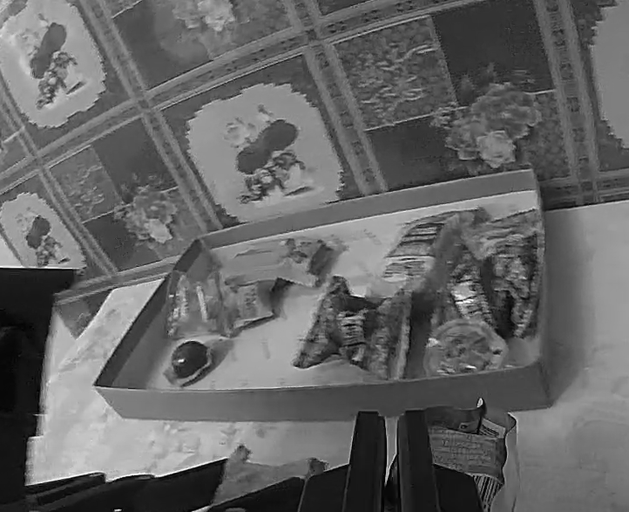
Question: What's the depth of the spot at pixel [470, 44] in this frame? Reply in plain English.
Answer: The spot at pixel [470, 44] is at a depth of 29.6 cm.

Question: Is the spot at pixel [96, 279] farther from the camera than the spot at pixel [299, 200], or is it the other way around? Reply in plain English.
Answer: Between the spot at pixel [299, 200] and the spot at pixel [96, 279], the one that lies farther from the camera is the spot at pixel [96, 279].

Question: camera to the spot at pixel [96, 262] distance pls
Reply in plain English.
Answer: From the lens, the spot at pixel [96, 262] is about 51.7 cm away.

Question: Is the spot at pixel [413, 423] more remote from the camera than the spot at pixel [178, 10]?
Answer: nope

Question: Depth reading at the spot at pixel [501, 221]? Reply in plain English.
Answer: In this image, the depth of the spot at pixel [501, 221] is roughly 30.7 cm.

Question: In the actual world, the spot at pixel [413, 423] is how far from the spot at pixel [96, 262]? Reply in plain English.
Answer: In the real scene, the spot at pixel [413, 423] and the spot at pixel [96, 262] are separated by 47.9 cm, point to point.

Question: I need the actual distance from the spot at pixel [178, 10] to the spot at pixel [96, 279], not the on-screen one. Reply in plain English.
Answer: A straight line from the spot at pixel [178, 10] to the spot at pixel [96, 279] would be 30.6 cm long.

